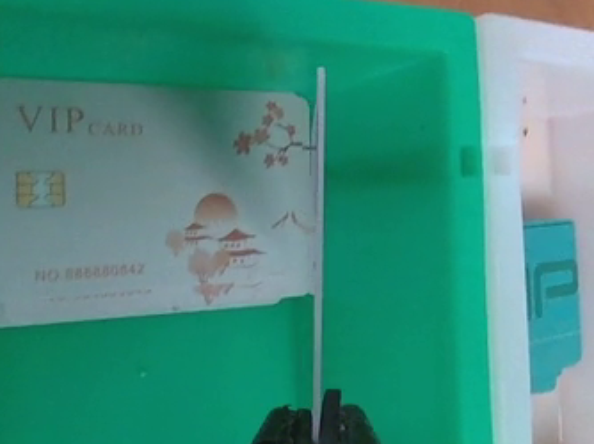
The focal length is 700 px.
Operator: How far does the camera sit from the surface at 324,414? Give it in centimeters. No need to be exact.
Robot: Roughly 9 centimeters from the viewpoint.
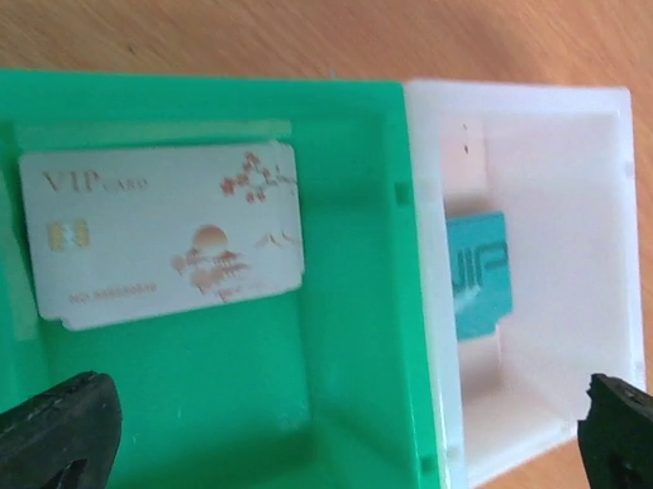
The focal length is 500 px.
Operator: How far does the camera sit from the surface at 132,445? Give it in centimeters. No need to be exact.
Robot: Roughly 19 centimeters from the viewpoint.
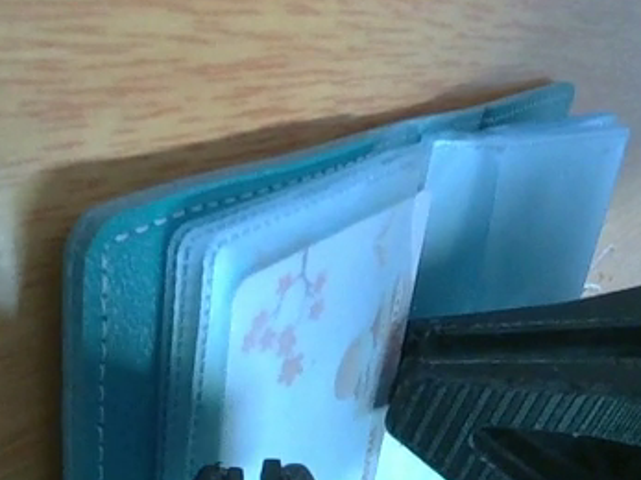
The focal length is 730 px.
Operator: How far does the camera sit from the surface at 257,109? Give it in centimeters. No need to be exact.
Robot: Roughly 10 centimeters from the viewpoint.
